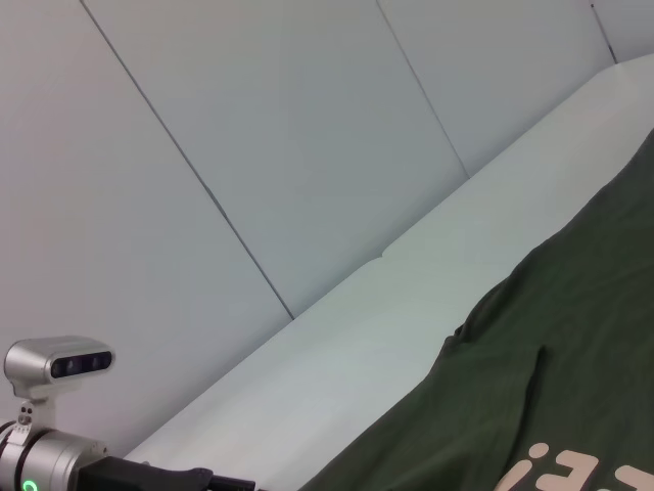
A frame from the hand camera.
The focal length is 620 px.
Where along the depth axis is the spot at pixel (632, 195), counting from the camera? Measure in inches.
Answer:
25.5in
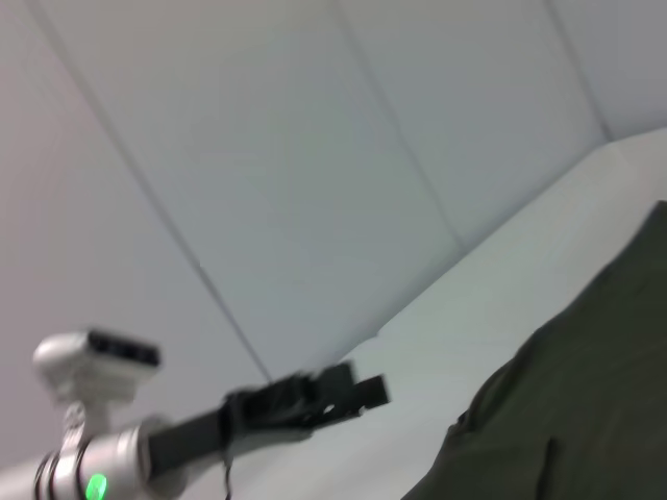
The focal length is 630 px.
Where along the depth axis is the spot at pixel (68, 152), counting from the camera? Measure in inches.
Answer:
30.5in
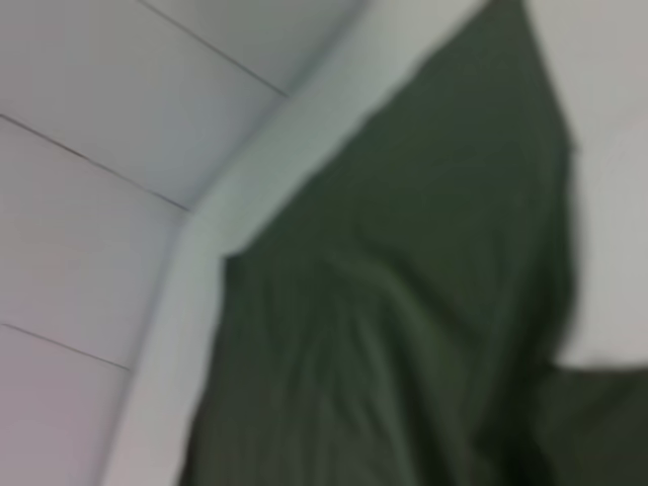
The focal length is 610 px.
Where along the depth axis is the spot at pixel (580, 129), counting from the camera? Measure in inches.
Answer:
15.6in
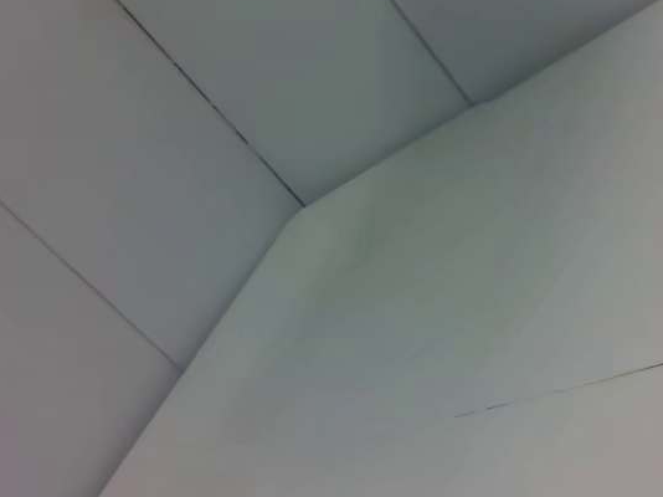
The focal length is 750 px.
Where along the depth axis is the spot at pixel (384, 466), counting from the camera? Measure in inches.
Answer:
20.6in
